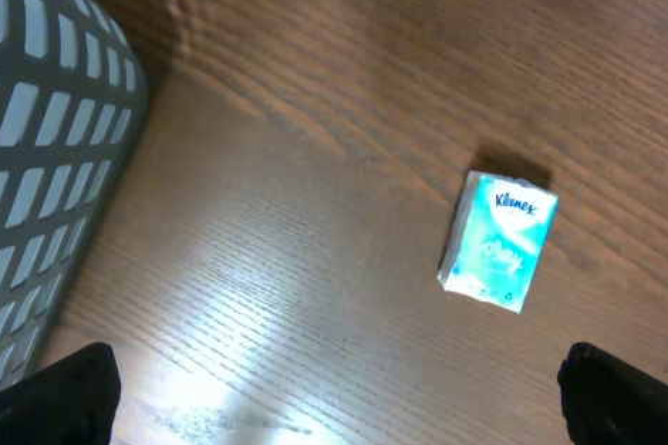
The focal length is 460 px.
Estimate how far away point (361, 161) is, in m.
0.302
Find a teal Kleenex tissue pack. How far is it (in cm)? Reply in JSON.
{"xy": [499, 240], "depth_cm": 27.3}
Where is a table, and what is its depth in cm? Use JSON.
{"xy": [338, 413], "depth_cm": 32.0}
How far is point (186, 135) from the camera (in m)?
0.304
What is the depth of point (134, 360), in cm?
32.1
